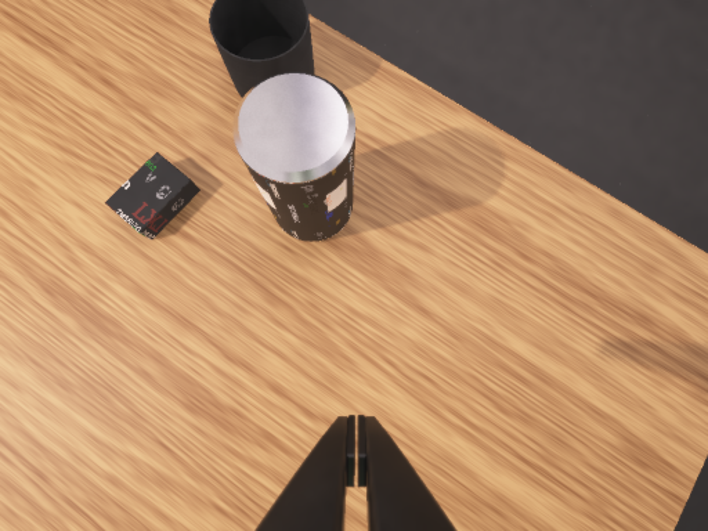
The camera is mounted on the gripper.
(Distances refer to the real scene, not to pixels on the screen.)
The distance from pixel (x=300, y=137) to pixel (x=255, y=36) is 208 mm.
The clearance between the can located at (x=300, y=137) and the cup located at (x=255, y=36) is 60 mm.
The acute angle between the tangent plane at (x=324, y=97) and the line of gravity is 90°.
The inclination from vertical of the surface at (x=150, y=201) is 90°.
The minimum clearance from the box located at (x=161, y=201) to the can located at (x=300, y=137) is 62 mm.
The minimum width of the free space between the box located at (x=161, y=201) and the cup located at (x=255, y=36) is 85 mm.
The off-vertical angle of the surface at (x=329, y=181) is 0°.
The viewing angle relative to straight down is 12°.
